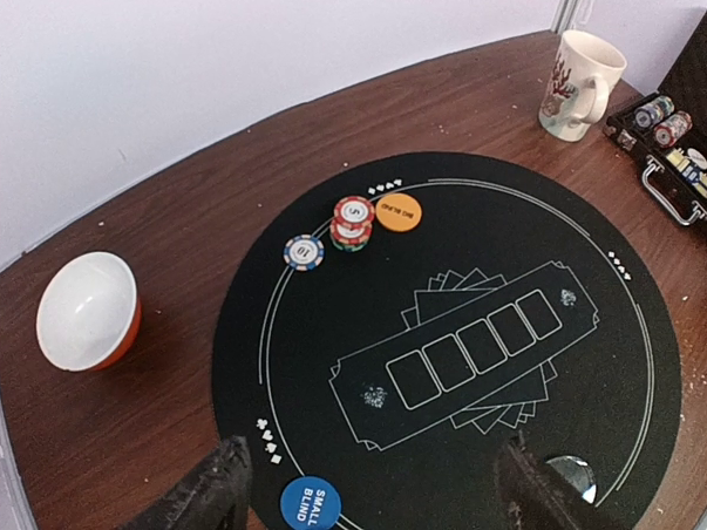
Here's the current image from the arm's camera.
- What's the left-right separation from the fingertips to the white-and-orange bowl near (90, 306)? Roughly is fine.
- left: 28 cm
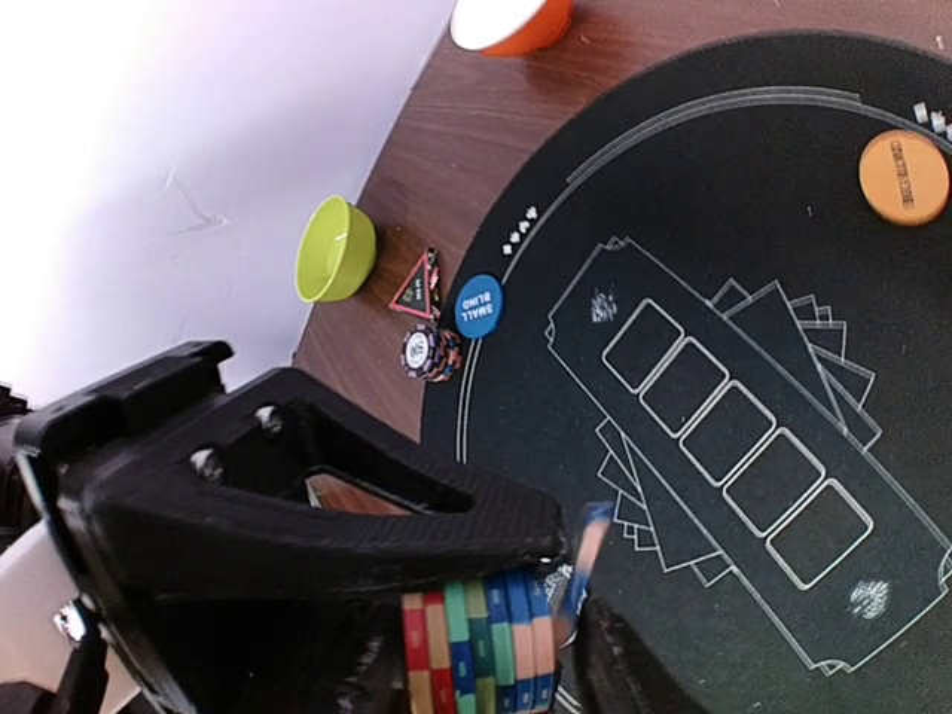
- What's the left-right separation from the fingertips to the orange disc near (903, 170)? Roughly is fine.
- right: 20 cm
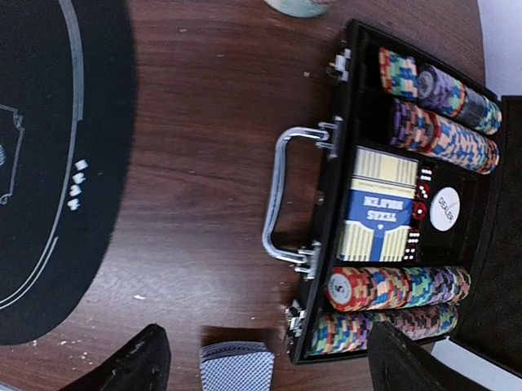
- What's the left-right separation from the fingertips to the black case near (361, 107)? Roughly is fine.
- right: 7 cm
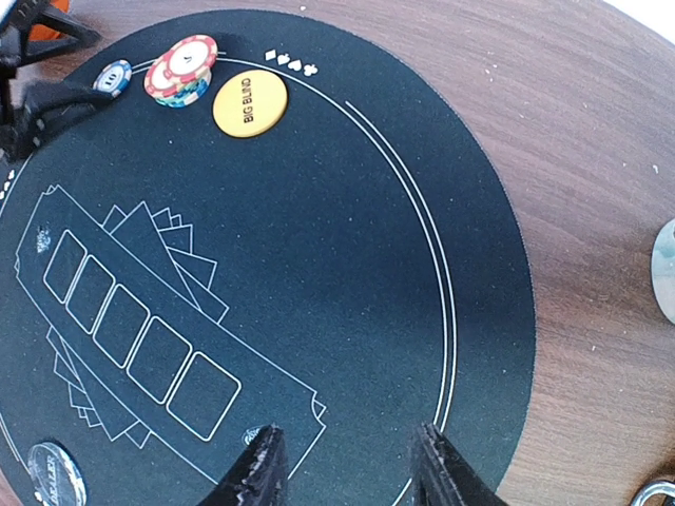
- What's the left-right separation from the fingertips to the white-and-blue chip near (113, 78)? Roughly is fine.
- left: 19 cm
